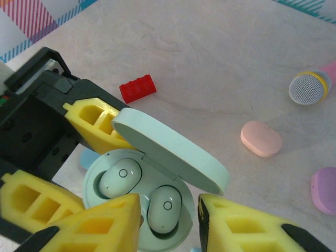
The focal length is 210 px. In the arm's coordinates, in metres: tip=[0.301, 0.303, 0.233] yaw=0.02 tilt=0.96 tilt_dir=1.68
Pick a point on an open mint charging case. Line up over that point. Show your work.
Open mint charging case: pixel (90, 186)
Going straight down, the gripper lands at: (170, 205)
Error right in the picture ~ -0.038 m
Error up in the picture ~ 0.009 m
Picture right, in the arm's axes = (cos(yaw), sin(yaw)) = (cos(0.02), sin(0.02)) = (1.000, 0.020)
Picture up, in the arm's axes = (-sin(yaw), cos(yaw)) = (-0.020, 1.000)
Move = error right * picture right + error up * picture up = -0.038 * (1.000, 0.020) + 0.009 * (-0.020, 1.000) = (-0.038, 0.008) m
New position = tip + move = (0.301, 0.303) + (-0.038, 0.008) = (0.263, 0.311) m
Distance to move = sqrt((-0.038)**2 + 0.008**2) = 0.039 m
Lined up before moving (within 0.02 m)? 0.039 >= 0.02, so no
